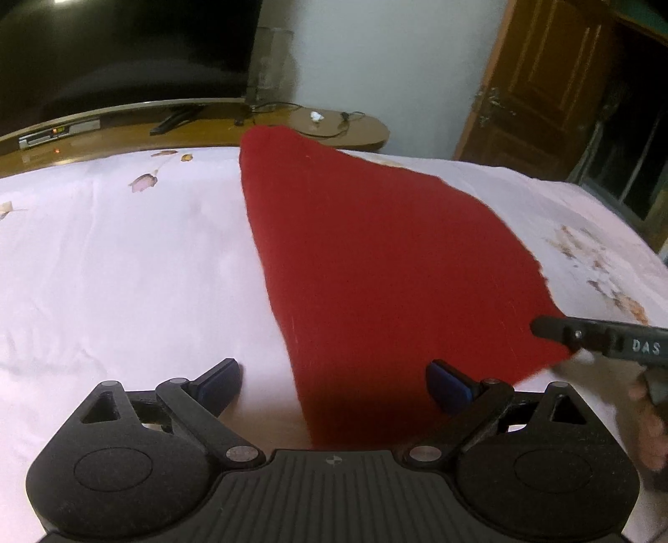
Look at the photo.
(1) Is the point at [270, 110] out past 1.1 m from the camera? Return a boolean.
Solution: False
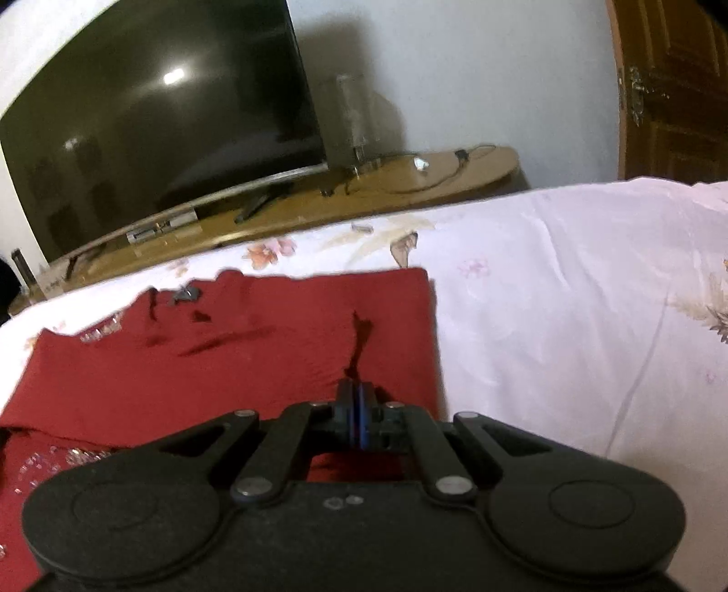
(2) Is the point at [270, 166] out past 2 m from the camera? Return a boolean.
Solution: False
